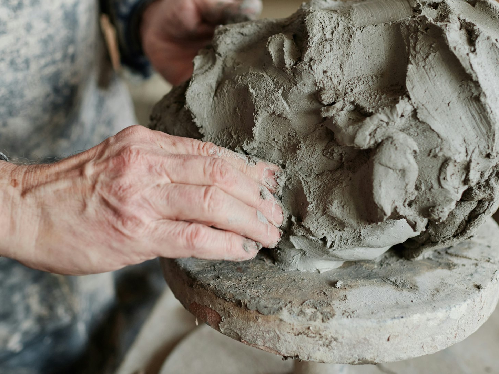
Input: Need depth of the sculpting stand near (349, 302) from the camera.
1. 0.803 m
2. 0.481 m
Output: 2.
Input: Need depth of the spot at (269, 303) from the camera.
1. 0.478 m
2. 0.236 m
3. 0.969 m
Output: 1.
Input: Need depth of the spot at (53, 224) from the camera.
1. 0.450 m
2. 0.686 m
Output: 1.
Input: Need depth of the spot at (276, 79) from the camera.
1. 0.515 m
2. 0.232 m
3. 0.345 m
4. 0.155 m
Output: 1.
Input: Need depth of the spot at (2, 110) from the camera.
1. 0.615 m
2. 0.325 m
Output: 1.
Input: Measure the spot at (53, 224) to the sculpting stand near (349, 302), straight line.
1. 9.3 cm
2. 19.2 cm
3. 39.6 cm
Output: 2.
